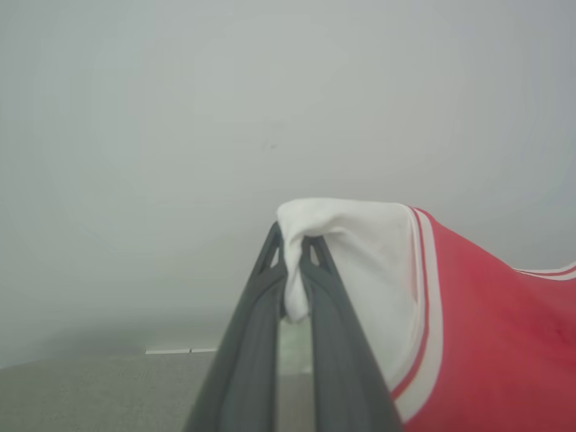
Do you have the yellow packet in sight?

Nope.

